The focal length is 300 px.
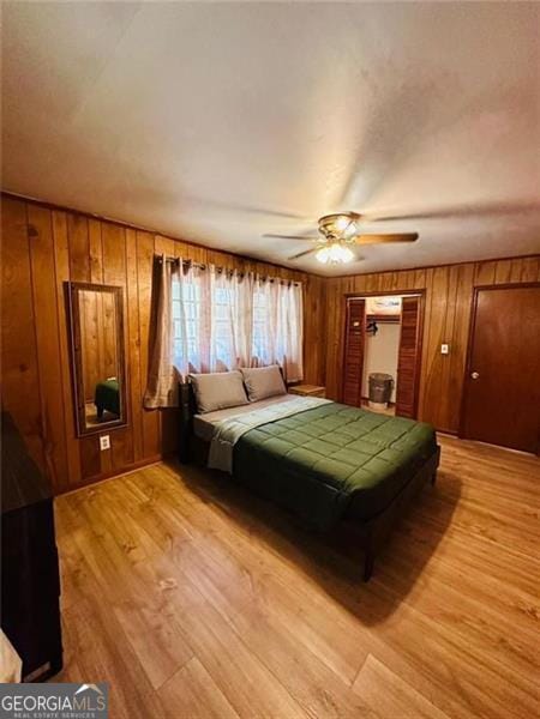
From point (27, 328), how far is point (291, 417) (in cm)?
227

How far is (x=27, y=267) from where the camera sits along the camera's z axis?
222 centimetres

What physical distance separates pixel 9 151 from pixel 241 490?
277cm

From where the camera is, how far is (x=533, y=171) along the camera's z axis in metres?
1.64

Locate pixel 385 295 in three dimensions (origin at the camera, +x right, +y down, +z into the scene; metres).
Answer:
(1.74, -0.96, 4.50)

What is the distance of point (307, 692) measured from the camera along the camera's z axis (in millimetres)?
1211

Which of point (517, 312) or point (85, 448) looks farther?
point (517, 312)

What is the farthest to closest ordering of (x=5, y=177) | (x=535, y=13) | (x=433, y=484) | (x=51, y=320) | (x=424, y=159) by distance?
(x=433, y=484) → (x=51, y=320) → (x=5, y=177) → (x=424, y=159) → (x=535, y=13)

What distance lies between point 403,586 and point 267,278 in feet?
11.0

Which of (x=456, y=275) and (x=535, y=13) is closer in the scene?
(x=535, y=13)

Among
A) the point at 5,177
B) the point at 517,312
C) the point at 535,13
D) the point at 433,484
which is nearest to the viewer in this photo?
the point at 535,13

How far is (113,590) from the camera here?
166cm

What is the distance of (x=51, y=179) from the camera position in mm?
1885

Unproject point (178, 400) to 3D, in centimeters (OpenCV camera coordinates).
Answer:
(-96, 43, 314)

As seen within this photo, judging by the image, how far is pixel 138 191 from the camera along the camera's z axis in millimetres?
2023

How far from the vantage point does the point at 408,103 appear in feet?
3.88

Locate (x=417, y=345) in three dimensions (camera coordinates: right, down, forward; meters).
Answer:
(2.09, -0.20, 4.26)

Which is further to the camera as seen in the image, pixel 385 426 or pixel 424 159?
pixel 385 426

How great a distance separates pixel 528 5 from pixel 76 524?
3318 millimetres

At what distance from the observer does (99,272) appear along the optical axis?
8.50 feet

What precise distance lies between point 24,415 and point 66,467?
574 mm

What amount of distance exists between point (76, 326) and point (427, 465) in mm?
3131

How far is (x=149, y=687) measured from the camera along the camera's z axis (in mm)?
1218
